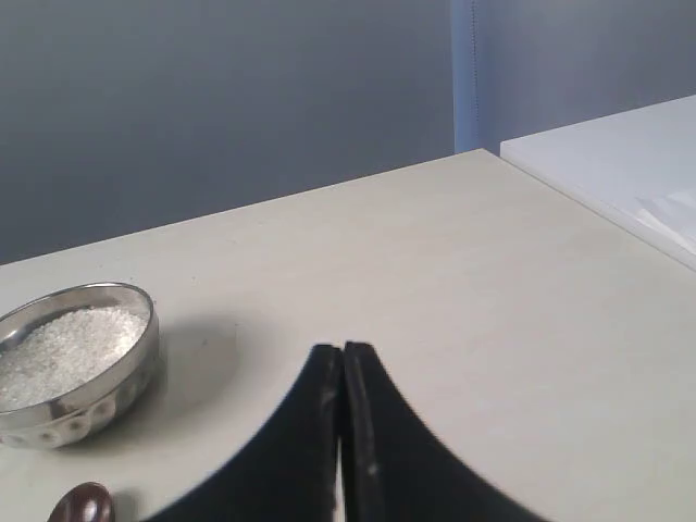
Tell me the distance from the viewpoint to the bowl at (76, 364). (in cm)
Answer:
39.7 cm
Work out whether point (265, 101) or point (675, 364) is the more distant one.
Answer:
Point (265, 101)
In this picture, how far from the camera is point (538, 81)? (in cm)
Answer:
93.8 cm
does point (465, 29) sit further than 40 cm away from the lens
Answer yes or no.
Answer:
Yes
In this image, is point (521, 281) over 20 cm away from the camera? Answer yes or no.
Answer:
Yes
What's the distance to point (344, 107) from the camera position? (in cm)
Answer:
91.1 cm
distance camera point (145, 220)
(in cm)
Answer:
89.1 cm
How much distance lies between point (344, 107) and the bowl at (76, 364), point to point? (in cm)
Answer:
63.4 cm
